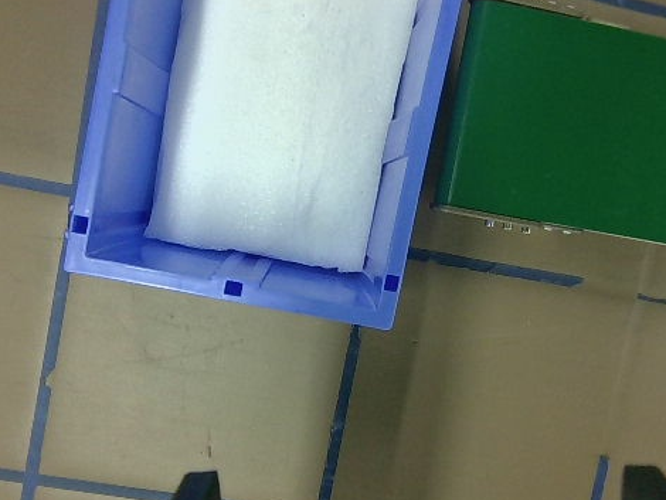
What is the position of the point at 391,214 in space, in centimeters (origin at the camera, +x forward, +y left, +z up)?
(42.6, -3.8, 2.3)

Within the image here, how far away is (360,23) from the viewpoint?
0.50 m

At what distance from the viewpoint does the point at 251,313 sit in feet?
1.79

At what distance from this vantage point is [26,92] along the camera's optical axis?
0.52m

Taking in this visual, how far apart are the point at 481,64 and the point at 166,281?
264 mm

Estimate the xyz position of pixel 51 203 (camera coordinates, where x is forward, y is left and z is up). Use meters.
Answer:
(0.530, 0.221, 0.037)

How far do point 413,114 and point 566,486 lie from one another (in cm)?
37.3

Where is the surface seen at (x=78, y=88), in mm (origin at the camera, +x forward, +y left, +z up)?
(523, 198, 126)

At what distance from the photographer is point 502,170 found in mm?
471

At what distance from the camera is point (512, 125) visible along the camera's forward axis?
47.0 cm

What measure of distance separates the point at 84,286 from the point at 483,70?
35.2 centimetres

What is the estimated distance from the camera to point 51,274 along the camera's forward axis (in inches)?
21.05

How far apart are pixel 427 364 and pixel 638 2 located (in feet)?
1.16

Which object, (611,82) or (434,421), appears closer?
(611,82)

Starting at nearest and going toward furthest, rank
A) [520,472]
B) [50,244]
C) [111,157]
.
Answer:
[111,157] → [50,244] → [520,472]

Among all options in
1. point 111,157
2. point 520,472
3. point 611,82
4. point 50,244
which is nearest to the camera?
point 111,157

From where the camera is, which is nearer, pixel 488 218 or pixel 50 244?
pixel 488 218

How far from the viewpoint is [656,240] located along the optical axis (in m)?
0.48

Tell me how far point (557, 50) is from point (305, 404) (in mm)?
342

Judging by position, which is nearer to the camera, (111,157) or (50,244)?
(111,157)

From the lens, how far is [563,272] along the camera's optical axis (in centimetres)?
55.5

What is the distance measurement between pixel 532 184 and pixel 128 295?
32.8cm

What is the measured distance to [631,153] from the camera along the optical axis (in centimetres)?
47.6
